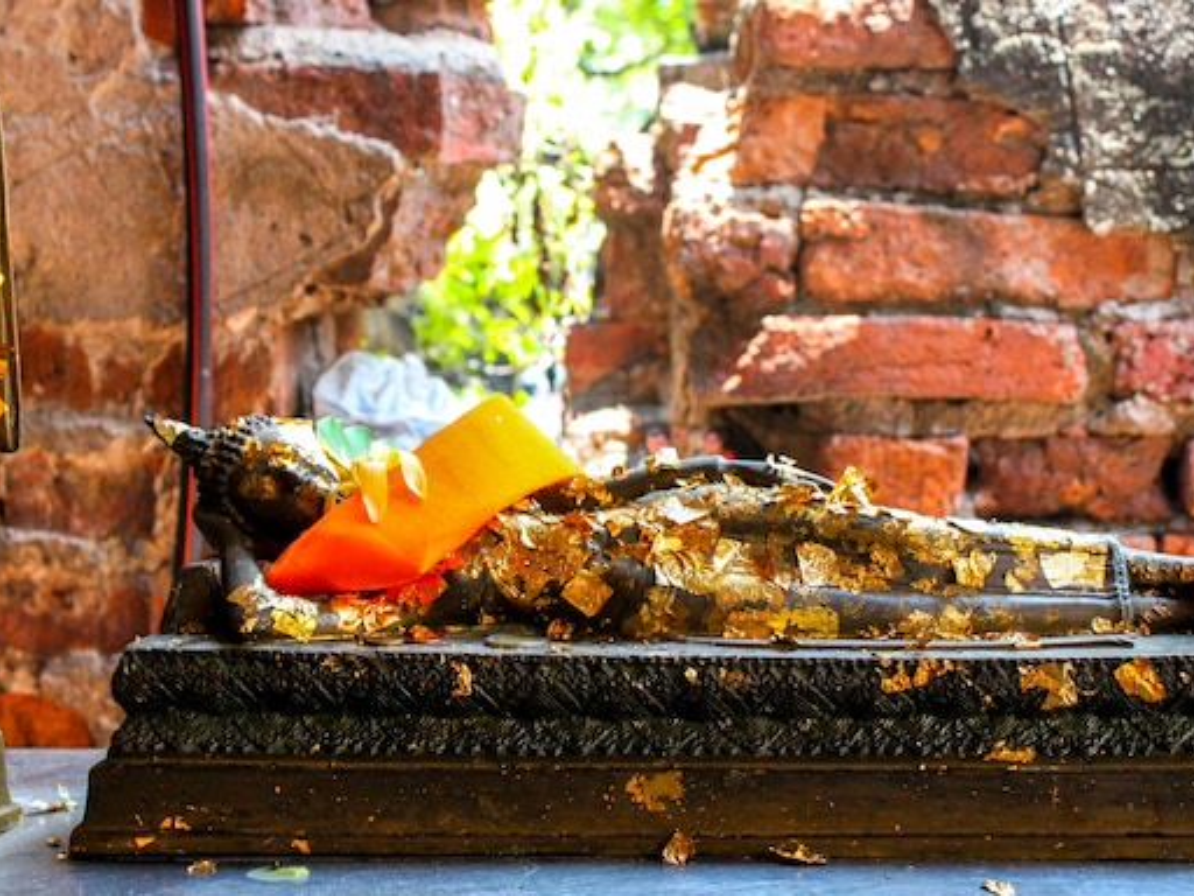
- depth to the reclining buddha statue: 1.36 m.
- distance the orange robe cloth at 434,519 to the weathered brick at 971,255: 0.56 m.
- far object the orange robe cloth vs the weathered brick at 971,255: The weathered brick.
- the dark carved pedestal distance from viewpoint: 1.29 m.
